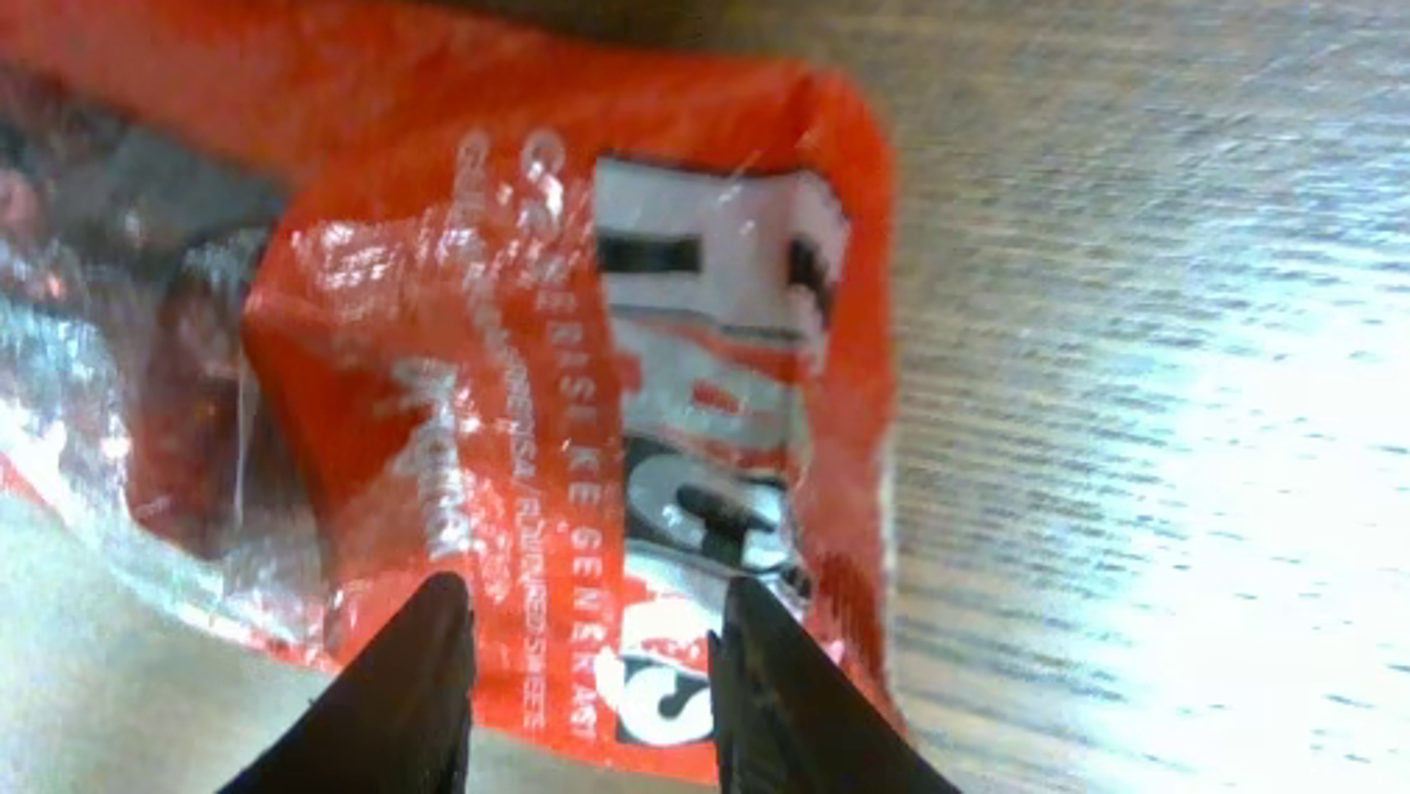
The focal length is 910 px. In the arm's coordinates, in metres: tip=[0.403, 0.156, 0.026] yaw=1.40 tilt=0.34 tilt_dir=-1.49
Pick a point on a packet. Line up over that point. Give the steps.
Packet: at (377, 282)
Where the gripper would land: (594, 603)
Offset right in the picture: about -0.026 m
Offset up in the picture: about 0.032 m
Picture right, in the arm's axes = (cos(yaw), sin(yaw)) = (cos(1.40), sin(1.40)) = (0.170, 0.985)
Picture up, in the arm's axes = (-sin(yaw), cos(yaw)) = (-0.985, 0.170)
Move = offset right * picture right + offset up * picture up = -0.026 * (0.170, 0.985) + 0.032 * (-0.985, 0.170) = (-0.036, -0.020) m
Target = tip + move = (0.403, 0.156) + (-0.036, -0.020) = (0.367, 0.136) m
Distance to move = sqrt((-0.036)^2 + (-0.020)^2) = 0.041 m
Lined up already (within 0.02 m)? 0.041 >= 0.02, so no
